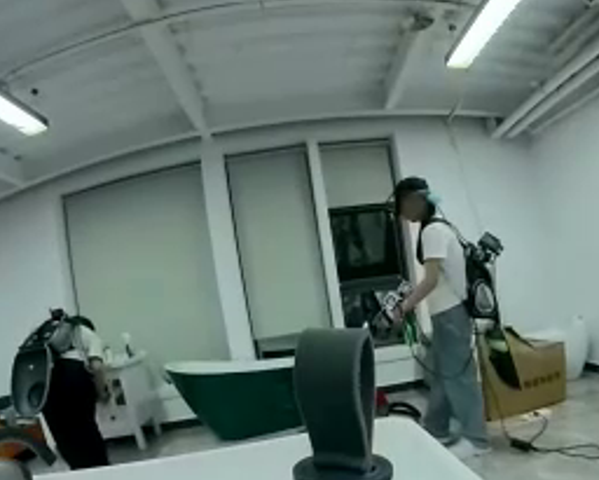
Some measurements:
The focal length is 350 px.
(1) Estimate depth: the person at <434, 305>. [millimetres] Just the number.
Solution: 1704
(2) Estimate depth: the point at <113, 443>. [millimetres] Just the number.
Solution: 2672
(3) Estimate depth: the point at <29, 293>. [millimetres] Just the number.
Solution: 3197
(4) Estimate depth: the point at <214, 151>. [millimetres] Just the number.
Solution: 3454
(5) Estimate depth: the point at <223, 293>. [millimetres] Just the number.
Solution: 3256
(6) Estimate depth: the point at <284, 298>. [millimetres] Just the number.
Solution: 3355
